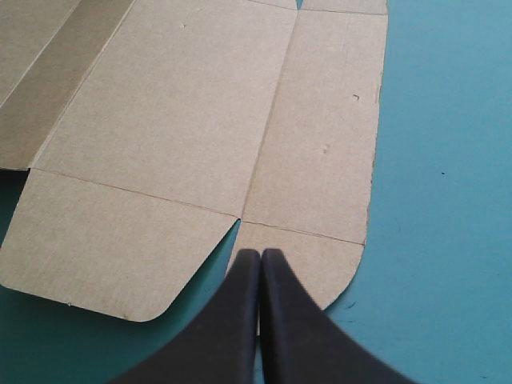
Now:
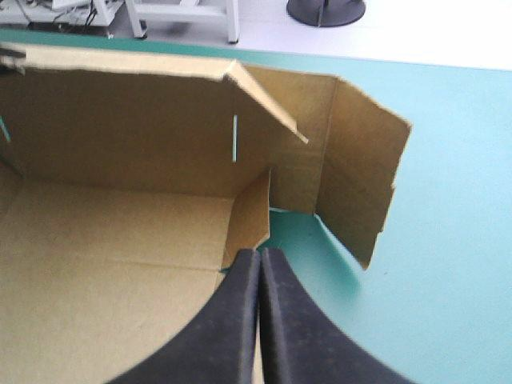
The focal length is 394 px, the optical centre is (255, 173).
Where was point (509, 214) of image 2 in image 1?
out of view
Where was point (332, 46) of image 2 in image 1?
out of view
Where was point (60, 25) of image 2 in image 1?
out of view
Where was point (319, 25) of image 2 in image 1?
out of view
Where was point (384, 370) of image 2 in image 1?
on the gripper
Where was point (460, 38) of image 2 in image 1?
out of view
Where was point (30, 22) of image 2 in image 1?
out of view
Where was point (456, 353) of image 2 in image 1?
out of view
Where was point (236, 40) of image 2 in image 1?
out of view
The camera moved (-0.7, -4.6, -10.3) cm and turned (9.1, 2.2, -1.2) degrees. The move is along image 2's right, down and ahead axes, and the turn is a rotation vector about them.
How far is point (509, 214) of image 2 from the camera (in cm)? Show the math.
In image 1: out of view, so can't triangulate
Estimated depth ≈ 47.6 cm
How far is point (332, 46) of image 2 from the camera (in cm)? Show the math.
In image 1: out of view, so can't triangulate
Estimated depth ≈ 163.1 cm
